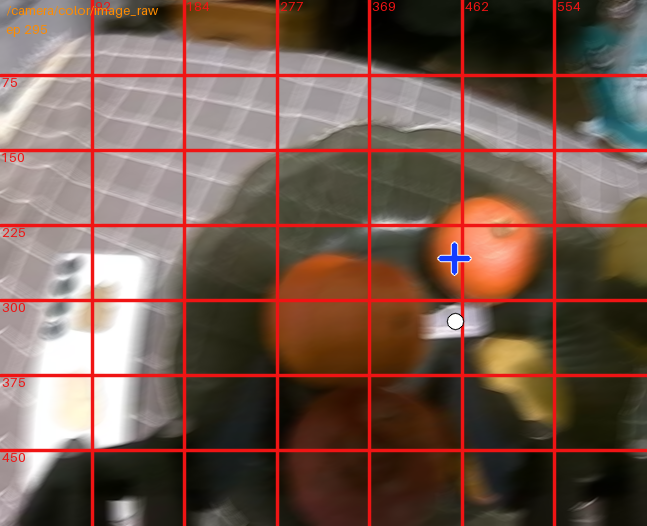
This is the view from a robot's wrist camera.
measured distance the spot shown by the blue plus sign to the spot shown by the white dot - 46 mm
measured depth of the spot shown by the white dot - 207 mm
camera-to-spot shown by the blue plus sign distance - 181 mm
